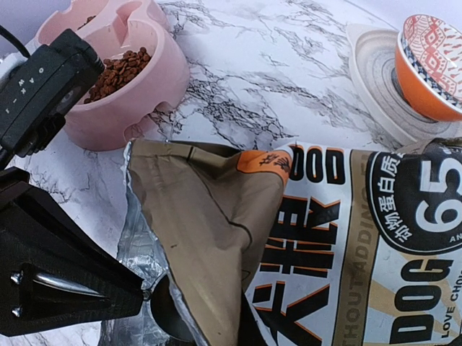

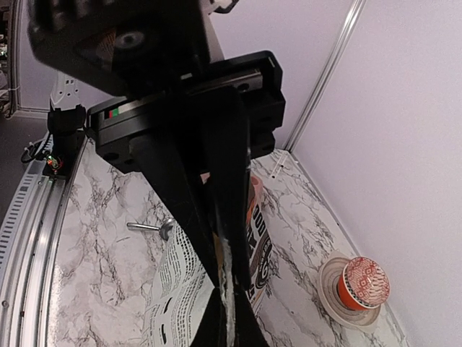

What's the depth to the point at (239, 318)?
about 0.069 m
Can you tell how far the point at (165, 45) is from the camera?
about 0.062 m
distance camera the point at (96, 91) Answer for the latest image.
about 0.679 m
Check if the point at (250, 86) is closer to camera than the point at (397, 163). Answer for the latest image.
yes
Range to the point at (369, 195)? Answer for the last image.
about 0.628 m
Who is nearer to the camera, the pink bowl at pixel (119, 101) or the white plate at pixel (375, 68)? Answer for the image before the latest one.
the pink bowl
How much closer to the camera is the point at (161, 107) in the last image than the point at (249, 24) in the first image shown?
0.181 m
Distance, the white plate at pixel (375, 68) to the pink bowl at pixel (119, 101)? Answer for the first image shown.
about 0.273 m
